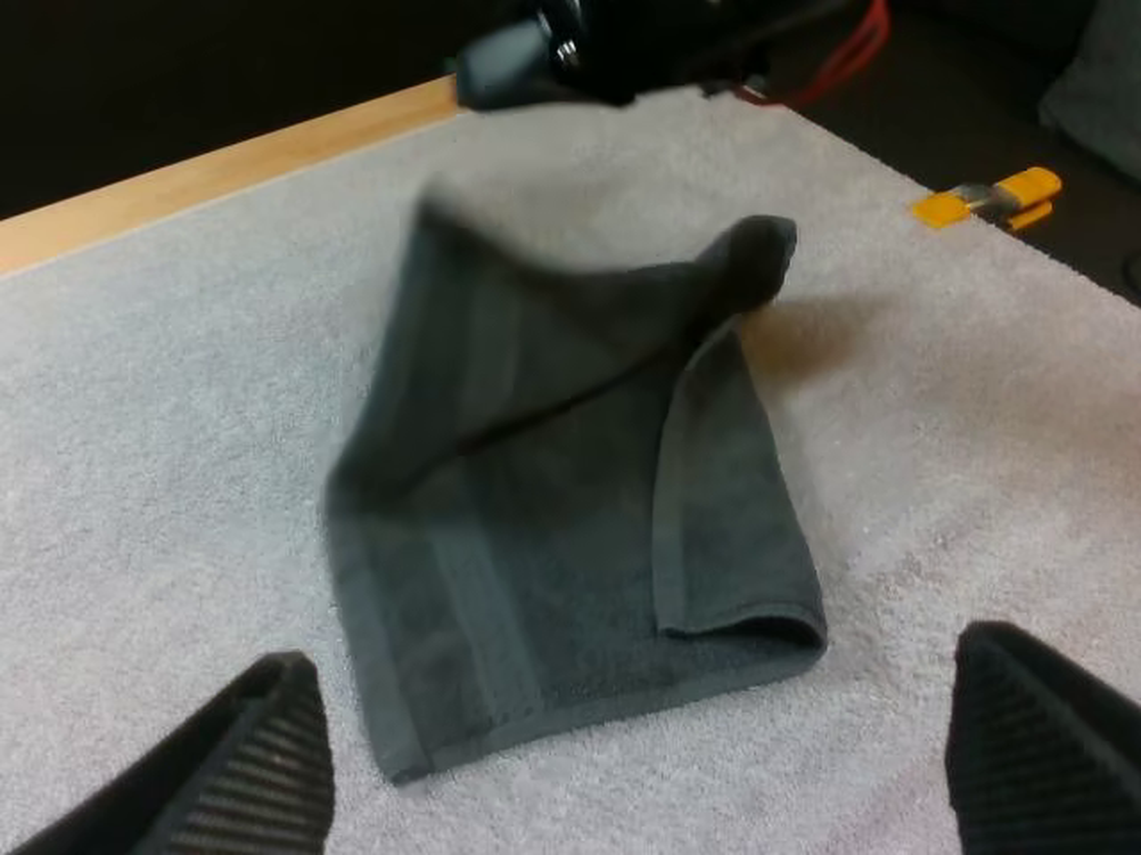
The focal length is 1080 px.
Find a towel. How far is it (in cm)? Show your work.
Position in the image: (537, 519)
Edges: (326, 497), (778, 462)
Span in pixels = √((778 - 326)² + (497 - 462)²) = 453 px
Real span ≈ 21.5 cm
Depth = focal length × real span / span in pixels = 1080 × 21.5 / 453 = 51.3 cm
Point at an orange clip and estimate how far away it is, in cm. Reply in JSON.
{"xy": [988, 196], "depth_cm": 73.3}
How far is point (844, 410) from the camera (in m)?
0.562
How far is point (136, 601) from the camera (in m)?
0.455
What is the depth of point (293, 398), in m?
0.539
